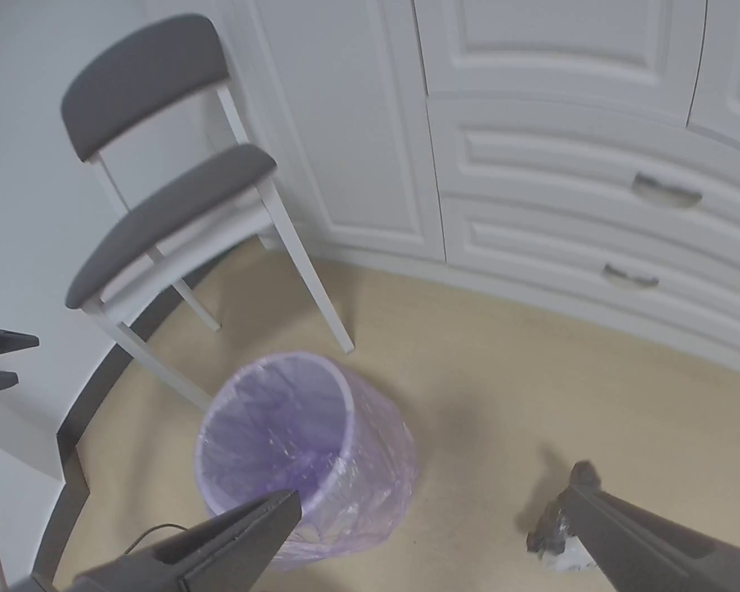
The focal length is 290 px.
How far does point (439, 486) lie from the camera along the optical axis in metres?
0.413

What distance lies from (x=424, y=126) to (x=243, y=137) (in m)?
0.438

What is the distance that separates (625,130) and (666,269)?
0.264 m

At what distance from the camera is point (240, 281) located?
3.503 ft

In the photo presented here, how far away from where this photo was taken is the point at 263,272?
1.062 meters

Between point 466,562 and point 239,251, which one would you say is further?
point 239,251

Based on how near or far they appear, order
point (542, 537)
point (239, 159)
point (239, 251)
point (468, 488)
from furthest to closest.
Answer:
1. point (239, 251)
2. point (239, 159)
3. point (468, 488)
4. point (542, 537)

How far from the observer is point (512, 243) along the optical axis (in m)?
0.547

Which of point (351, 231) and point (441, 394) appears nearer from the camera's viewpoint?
point (441, 394)

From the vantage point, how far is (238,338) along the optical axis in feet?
2.743

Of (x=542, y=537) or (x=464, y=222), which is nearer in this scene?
(x=542, y=537)

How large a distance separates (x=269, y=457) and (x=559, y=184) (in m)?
0.636

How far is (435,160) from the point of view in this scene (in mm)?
522

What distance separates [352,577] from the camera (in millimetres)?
339

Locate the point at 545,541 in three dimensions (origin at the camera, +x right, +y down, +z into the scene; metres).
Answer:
(0.217, 0.314, 0.244)

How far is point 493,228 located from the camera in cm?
54.8

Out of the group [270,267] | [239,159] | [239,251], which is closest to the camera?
[239,159]

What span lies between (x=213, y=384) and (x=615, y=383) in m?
0.972

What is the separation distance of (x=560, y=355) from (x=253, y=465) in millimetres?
605

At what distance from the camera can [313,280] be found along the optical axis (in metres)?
0.546

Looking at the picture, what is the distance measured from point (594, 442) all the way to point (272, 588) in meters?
0.642

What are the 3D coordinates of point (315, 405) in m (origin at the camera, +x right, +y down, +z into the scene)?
(-0.079, 0.150, 0.390)

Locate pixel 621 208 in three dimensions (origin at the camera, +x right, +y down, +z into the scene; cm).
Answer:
(39.1, -16.1, 35.7)
